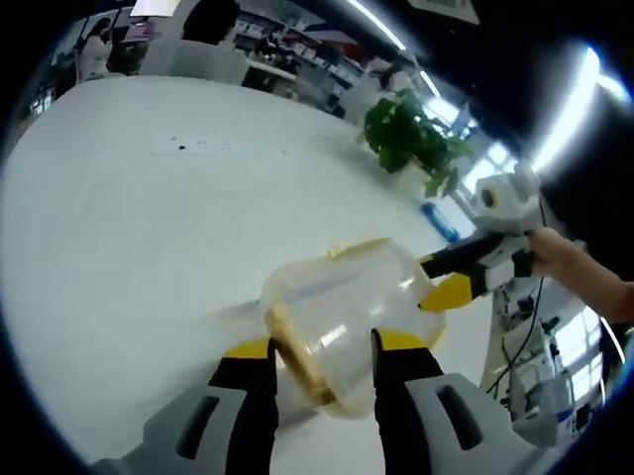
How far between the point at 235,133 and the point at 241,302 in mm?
340

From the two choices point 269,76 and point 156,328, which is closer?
point 156,328

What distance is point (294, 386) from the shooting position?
0.137 meters

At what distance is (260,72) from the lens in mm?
2456

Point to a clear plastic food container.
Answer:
(347, 297)

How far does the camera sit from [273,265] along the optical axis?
20.9 cm

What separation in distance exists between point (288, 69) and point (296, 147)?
14.033 feet

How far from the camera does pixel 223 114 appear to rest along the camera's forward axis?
15.39 inches

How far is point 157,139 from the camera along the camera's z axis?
0.227 m

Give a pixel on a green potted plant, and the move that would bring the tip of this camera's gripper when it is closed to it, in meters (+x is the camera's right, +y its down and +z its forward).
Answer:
[408, 134], offset (0.230, -0.326, 0.354)

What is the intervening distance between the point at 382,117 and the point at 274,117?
31.0 cm

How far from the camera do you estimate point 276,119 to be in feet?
1.737

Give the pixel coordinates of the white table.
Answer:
(139, 218)

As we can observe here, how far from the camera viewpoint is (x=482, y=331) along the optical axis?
36.9 centimetres

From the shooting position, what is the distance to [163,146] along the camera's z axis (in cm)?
22.6

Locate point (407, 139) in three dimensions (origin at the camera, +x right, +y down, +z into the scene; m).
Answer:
(0.226, -0.264, 0.487)

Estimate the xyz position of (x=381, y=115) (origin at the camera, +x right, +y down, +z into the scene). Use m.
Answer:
(0.161, -0.334, 0.489)

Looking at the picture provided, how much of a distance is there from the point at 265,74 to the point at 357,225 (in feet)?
11.666

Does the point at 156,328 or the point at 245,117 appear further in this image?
the point at 245,117

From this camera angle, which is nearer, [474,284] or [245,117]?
[474,284]
